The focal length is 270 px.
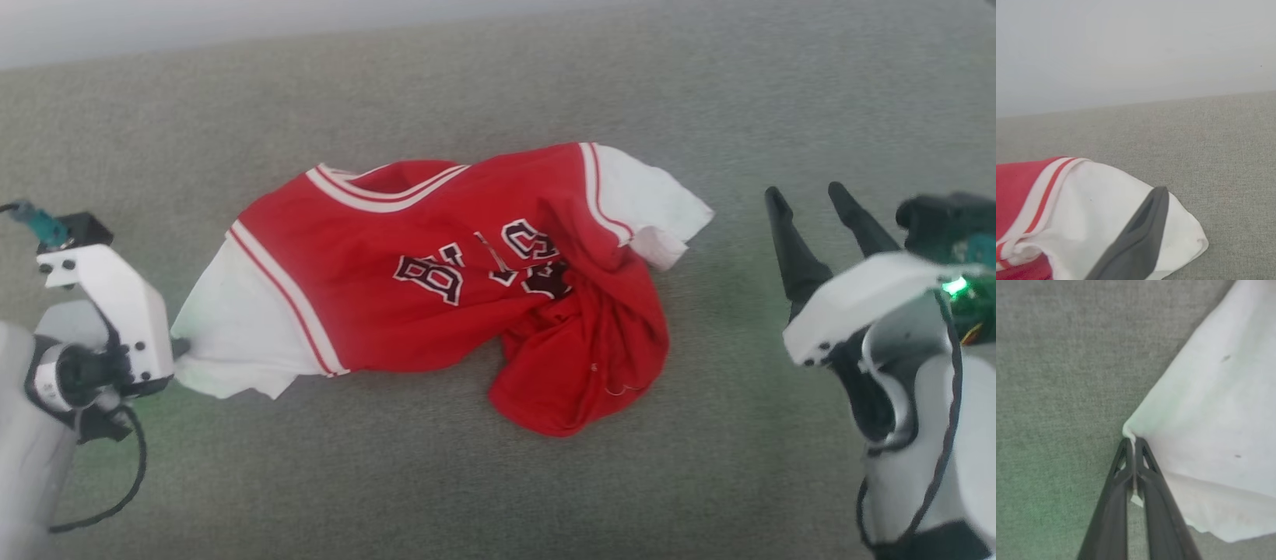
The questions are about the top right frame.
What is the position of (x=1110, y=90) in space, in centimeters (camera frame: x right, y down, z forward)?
(-4.7, -9.8, 57.9)

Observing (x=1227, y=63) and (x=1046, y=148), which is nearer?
(x=1046, y=148)

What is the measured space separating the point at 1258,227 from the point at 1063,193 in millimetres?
146

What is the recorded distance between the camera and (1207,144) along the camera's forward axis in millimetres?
290

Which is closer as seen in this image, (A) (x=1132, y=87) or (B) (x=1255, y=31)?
(B) (x=1255, y=31)

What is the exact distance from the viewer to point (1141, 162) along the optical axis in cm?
29.8

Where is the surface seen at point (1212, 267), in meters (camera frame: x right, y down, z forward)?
(0.053, 0.093, 0.191)

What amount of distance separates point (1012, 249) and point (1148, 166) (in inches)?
5.93

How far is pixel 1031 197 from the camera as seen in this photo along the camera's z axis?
206 millimetres

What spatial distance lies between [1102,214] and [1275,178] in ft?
0.490

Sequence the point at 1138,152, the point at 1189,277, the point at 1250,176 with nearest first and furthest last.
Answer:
1. the point at 1189,277
2. the point at 1250,176
3. the point at 1138,152

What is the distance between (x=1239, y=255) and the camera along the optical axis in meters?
0.189

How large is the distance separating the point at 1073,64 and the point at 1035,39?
0.069 meters

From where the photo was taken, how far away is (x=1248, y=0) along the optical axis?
16.14 inches

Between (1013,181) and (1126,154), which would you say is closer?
(1013,181)

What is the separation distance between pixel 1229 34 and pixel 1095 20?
224mm

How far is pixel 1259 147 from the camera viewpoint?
0.262 meters

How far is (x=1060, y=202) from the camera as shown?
206 mm

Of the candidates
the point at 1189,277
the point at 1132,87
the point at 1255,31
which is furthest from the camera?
the point at 1132,87

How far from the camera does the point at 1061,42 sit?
0.534 meters

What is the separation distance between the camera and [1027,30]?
53.1cm

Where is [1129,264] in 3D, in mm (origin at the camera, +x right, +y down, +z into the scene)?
(-2, 34, 78)

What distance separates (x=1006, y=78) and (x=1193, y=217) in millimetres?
518
